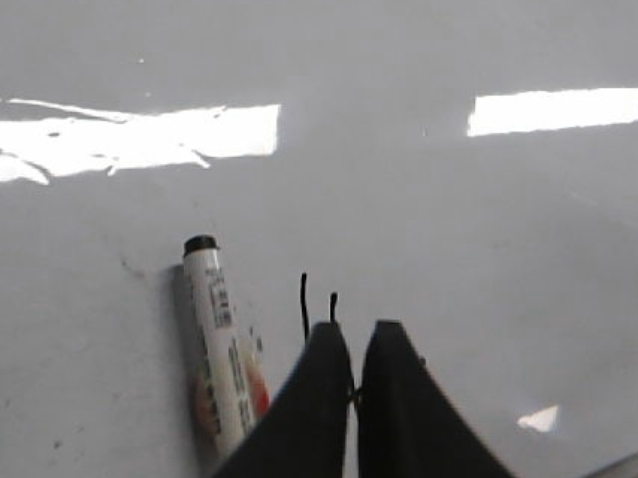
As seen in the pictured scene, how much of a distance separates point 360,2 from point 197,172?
0.510 feet

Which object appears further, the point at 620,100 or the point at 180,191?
the point at 620,100

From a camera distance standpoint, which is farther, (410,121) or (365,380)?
(410,121)

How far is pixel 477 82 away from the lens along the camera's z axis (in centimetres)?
45.0

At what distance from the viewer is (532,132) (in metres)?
0.462

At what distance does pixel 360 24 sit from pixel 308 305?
170 millimetres

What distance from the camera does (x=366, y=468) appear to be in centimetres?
10.4

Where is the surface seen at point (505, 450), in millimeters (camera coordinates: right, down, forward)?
(93, 104, 376)

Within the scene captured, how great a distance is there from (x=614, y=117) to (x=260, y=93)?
0.278m

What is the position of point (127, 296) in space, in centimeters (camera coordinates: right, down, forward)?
(-7.7, 2.3, 30.9)

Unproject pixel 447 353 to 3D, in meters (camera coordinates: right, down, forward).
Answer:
(0.065, 0.057, 0.377)

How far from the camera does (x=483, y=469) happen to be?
7.7 cm

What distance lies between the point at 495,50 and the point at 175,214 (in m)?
0.252

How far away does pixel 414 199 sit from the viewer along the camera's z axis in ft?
1.303

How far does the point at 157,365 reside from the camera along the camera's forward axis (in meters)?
0.307

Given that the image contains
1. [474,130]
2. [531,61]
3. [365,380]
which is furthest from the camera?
[531,61]

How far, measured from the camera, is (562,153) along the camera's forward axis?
18.50 inches

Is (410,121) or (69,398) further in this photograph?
(410,121)

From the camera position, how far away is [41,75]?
1.038 ft

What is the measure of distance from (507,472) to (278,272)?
27.0 cm

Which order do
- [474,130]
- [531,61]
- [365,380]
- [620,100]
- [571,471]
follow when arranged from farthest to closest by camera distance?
[620,100] → [531,61] → [474,130] → [571,471] → [365,380]

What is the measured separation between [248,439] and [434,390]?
0.080 feet

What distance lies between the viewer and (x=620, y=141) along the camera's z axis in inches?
19.81
